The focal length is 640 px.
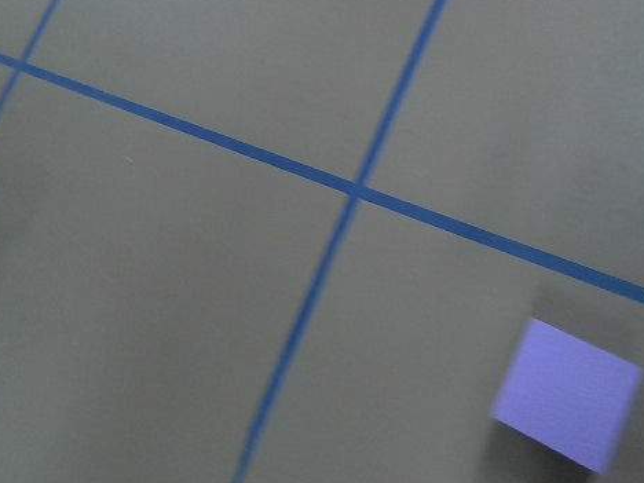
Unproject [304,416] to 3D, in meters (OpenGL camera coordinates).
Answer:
(-0.012, -0.125, -0.465)

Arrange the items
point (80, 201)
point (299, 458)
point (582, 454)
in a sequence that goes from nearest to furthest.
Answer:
point (582, 454), point (299, 458), point (80, 201)

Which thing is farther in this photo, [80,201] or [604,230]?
[80,201]

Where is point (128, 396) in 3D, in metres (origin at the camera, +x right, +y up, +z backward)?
(-0.154, -0.124, -0.524)

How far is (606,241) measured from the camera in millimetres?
414

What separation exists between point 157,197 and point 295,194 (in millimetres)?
131

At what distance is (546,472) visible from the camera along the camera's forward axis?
1.299 ft

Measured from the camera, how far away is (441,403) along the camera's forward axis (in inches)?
16.99

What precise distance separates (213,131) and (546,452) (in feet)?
1.184

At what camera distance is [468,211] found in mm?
454

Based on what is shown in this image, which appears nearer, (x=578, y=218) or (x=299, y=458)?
(x=578, y=218)

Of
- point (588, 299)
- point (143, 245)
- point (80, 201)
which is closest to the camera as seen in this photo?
point (588, 299)

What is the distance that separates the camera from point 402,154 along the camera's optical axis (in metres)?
0.483

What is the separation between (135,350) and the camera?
53.2 centimetres

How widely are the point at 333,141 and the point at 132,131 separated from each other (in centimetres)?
19.9

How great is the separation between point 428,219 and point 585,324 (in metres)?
0.129

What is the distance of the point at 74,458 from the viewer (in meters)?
0.530

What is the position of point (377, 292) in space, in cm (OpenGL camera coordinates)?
(4.1, -3.7, -46.6)

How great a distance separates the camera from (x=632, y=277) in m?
0.403

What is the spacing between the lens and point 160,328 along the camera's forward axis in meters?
0.528

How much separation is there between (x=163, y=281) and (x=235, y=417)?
0.426 ft

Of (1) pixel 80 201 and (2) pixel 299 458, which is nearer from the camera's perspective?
(2) pixel 299 458

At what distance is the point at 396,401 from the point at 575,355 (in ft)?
0.423
